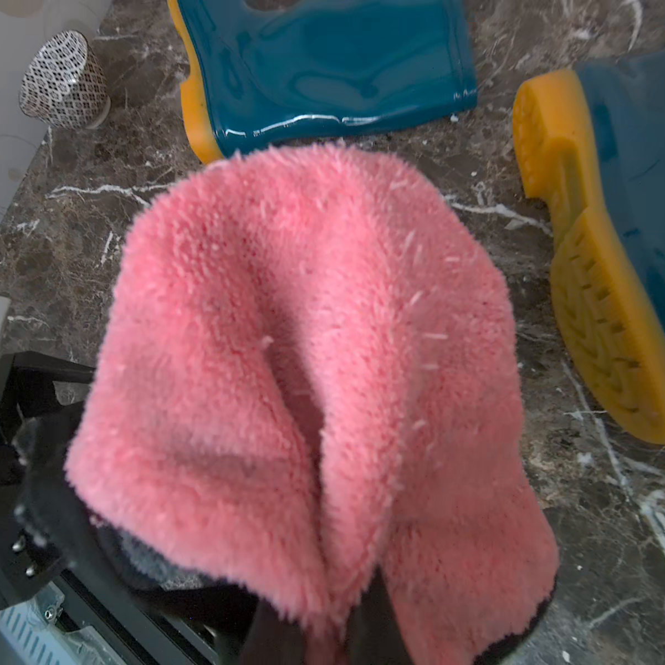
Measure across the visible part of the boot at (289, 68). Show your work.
Actual size ≈ 26.9 cm
Edge pixels: (184, 82), (469, 45)
Apparent size = √((469 - 184)² + (82 - 45)²) = 287 px
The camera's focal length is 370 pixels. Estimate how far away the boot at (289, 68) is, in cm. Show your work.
Distance from the camera = focal length × actual size / apparent size = 370 × 26.9 / 287 = 34.7 cm
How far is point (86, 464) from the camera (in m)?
0.067
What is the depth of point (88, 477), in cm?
6.7
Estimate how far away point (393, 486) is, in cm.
7.0
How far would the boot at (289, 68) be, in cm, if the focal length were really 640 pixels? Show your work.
Distance from the camera = focal length × actual size / apparent size = 640 × 26.9 / 287 = 60.0 cm
